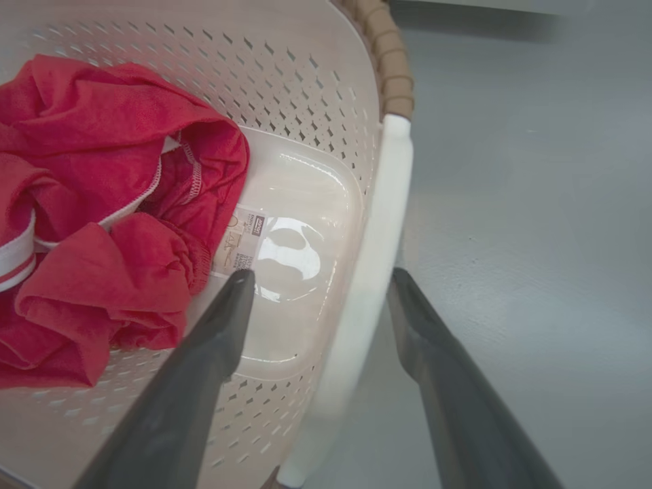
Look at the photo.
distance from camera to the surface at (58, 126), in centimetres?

around 19.7 cm

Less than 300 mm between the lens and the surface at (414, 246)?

yes

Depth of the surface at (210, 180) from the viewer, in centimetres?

around 25.6 cm

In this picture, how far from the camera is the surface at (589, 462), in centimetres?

around 19.4 cm

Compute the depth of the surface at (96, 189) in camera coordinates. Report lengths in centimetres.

around 21.0 cm

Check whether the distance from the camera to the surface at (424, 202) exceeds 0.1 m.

yes

